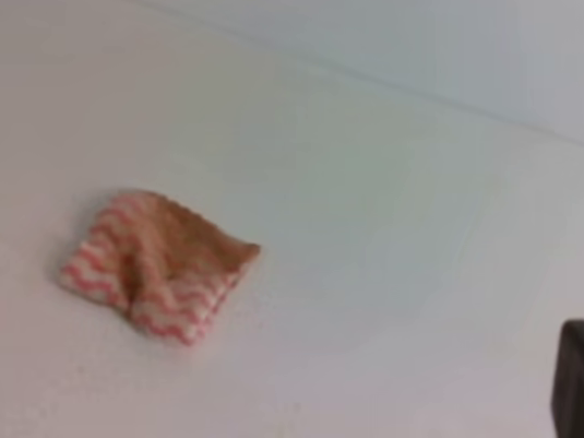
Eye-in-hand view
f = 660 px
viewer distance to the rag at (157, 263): 44.3 centimeters
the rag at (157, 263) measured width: 10.3 centimeters
